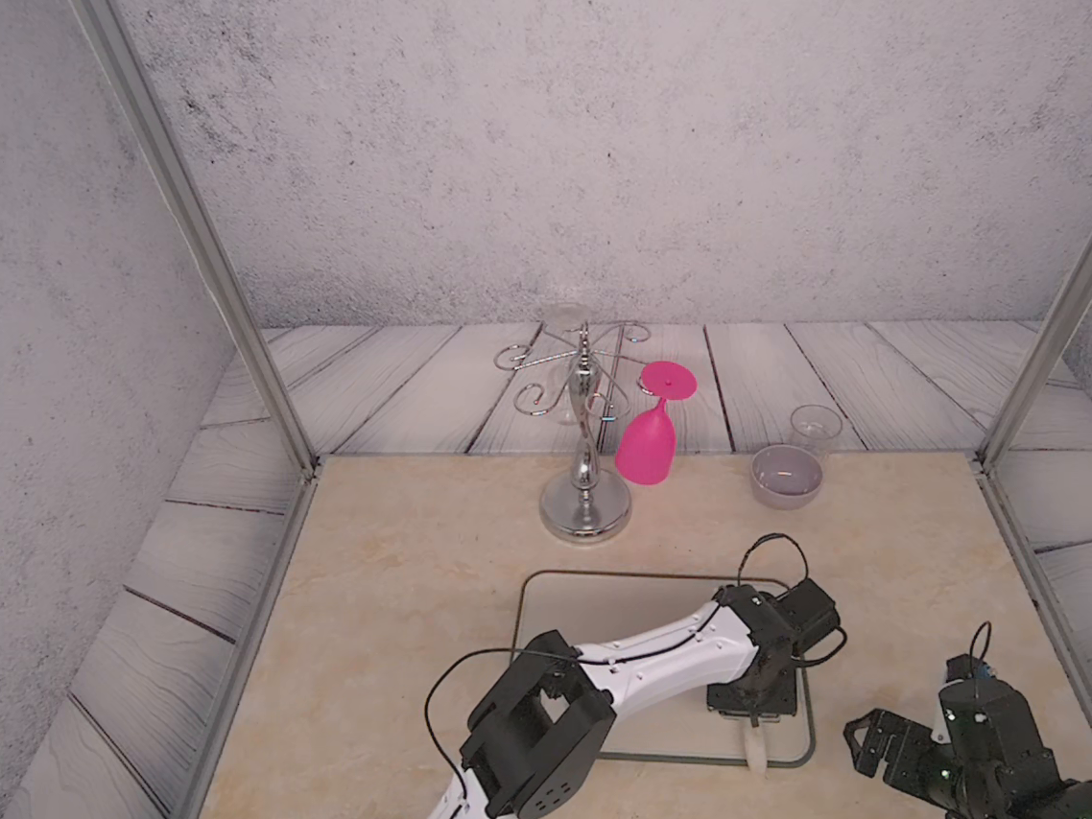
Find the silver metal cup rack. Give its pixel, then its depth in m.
(588, 503), 1.152 m
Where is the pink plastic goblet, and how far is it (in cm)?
(646, 454), 103.5 cm
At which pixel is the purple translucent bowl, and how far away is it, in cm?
(785, 476), 116.7 cm
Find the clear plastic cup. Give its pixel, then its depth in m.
(818, 426), 1.217 m
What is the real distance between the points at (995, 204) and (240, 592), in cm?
117.7
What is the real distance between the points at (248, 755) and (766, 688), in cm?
64.2
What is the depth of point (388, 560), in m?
1.105
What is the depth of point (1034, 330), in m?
1.088
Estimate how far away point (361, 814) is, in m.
0.857
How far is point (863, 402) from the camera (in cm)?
119.3
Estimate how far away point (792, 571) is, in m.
1.085
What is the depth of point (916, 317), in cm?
107.6
